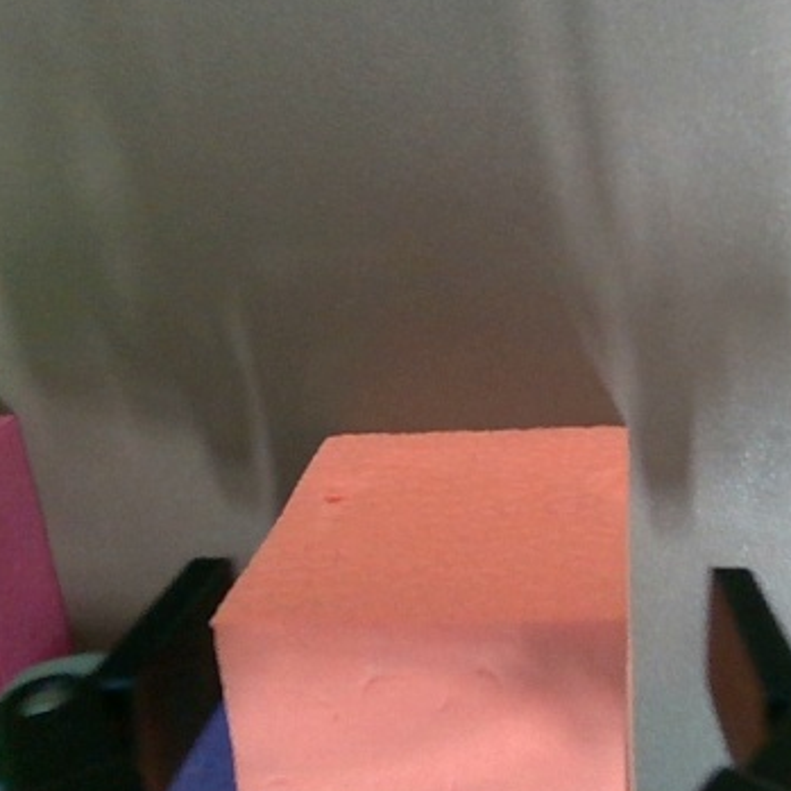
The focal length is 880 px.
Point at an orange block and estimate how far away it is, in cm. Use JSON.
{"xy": [422, 628], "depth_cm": 11.5}
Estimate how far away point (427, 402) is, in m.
0.17
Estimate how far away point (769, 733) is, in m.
0.11
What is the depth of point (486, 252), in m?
0.16
